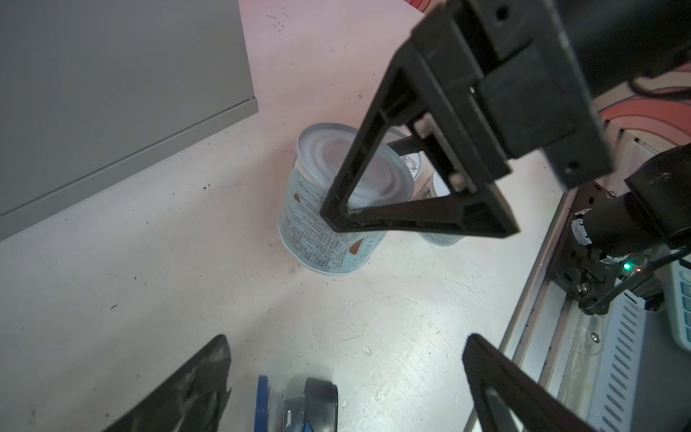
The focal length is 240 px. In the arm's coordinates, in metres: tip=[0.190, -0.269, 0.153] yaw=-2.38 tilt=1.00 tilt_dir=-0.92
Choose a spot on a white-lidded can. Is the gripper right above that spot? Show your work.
White-lidded can: at (332, 252)
Where the gripper would land: (317, 358)
Gap right in the picture ≈ -0.003 m
Gap up in the picture ≈ 0.049 m
Picture right, in the arm's axes = (cos(yaw), sin(yaw)) = (cos(-2.38), sin(-2.38)) = (-0.724, -0.690)
Picture up, in the arm's axes = (-sin(yaw), cos(yaw)) = (0.690, -0.724)
Move = gap right * picture right + gap up * picture up = -0.003 * (-0.724, -0.690) + 0.049 * (0.690, -0.724) = (0.036, -0.033) m
New position = tip + move = (0.190, -0.269) + (0.036, -0.033) = (0.226, -0.302) m
Distance to move = sqrt(0.036^2 + (-0.033)^2) = 0.049 m
Lined up (within 0.02 m)? 0.049 >= 0.02, so no
